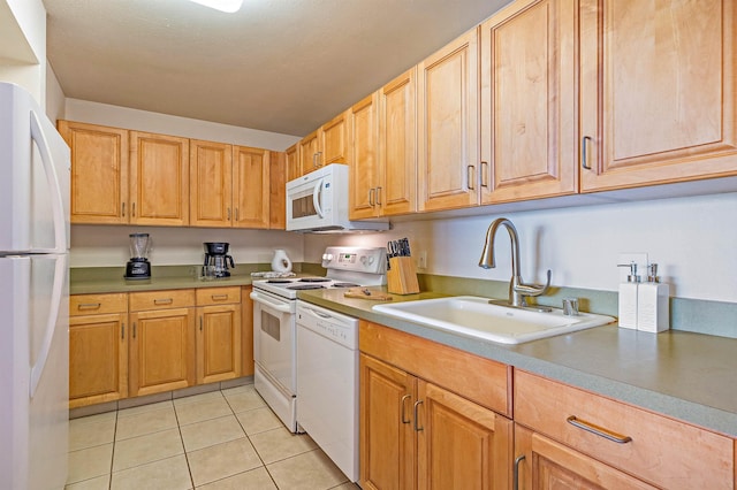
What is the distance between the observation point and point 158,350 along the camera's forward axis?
8.60 feet

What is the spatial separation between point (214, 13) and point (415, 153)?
3.89 ft

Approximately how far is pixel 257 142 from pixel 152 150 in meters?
1.00

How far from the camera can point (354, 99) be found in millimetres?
2826

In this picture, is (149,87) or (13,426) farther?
(149,87)

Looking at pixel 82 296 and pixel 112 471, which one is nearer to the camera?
pixel 112 471

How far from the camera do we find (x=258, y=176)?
10.7 feet

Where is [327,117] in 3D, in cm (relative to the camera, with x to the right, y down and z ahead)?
(-36, -112, 323)

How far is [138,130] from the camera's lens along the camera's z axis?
9.68ft

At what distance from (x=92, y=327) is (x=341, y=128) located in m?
2.09

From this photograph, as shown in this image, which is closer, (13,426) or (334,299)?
(13,426)

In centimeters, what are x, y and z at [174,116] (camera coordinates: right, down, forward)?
(-168, -111, 319)

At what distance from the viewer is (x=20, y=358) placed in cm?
103

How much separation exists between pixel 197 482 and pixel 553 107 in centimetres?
220

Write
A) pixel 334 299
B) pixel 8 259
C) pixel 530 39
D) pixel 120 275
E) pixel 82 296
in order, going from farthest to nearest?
1. pixel 120 275
2. pixel 82 296
3. pixel 334 299
4. pixel 530 39
5. pixel 8 259

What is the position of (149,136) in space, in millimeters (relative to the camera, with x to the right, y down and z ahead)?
(-1673, -830, 2801)

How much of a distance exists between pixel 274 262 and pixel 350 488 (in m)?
2.08

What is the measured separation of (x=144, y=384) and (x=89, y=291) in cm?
74

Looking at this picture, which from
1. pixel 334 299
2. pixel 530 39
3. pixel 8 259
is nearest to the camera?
pixel 8 259

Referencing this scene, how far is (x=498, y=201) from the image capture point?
1380 millimetres

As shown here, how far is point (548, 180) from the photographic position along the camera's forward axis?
121cm

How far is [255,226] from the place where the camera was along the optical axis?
3.24 m

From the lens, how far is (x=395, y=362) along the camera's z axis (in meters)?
1.37
